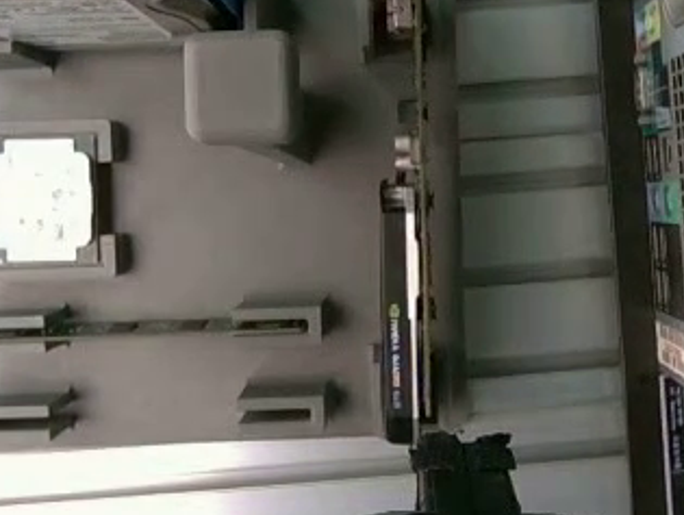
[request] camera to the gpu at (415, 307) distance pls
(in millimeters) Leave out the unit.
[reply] 291
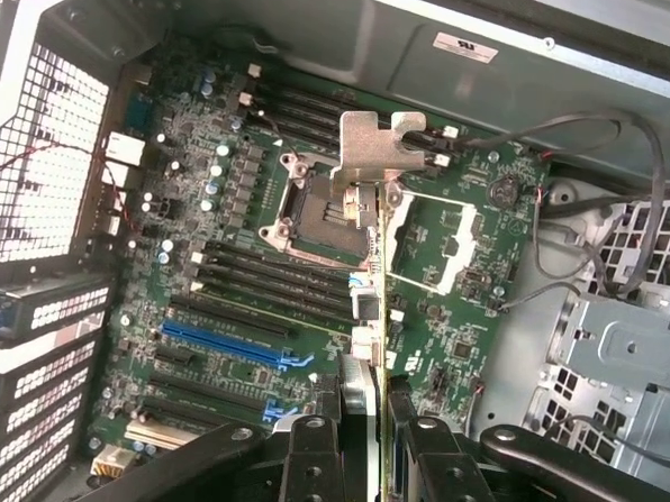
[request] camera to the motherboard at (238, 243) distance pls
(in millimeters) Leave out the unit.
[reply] 327
